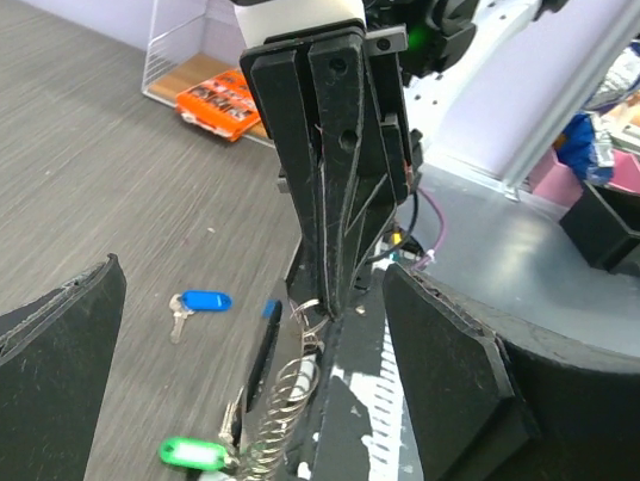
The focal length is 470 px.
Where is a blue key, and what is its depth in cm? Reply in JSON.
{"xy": [216, 302], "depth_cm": 44.3}
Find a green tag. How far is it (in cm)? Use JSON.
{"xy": [179, 451], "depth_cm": 32.7}
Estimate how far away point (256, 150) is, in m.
0.67
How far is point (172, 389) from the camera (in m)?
0.37
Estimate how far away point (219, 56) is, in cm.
83.4
